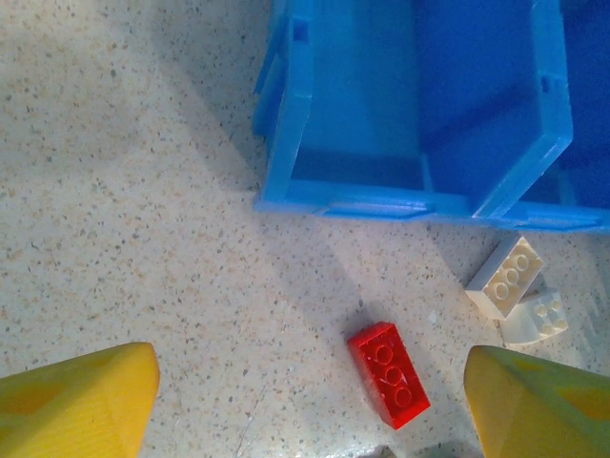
Give me the range from the camera to the spot at (348, 53). Answer in mm. No need to be exact.
Along the camera's viewing axis, the spot at (348, 53) is 297 millimeters out.
Is the gap between the camera and the red brick at pixel (388, 374) smaller than 200 millimeters? Answer yes or no.
No
For this image, is the spot at (194, 427) less than 410 millimeters away from the camera? Answer yes or no.
Yes
Q: distance between the red brick at pixel (388, 374) and the spot at (598, 331) (mm)? No need to be exact.
From the red brick at pixel (388, 374) to the spot at (598, 331) it is 232 millimeters.
What's the as-the-crow-flies distance from the spot at (416, 434) to the spot at (145, 155) (mm)? No need to be exact.
The estimated distance from the spot at (145, 155) to the spot at (416, 434) is 277 millimeters.
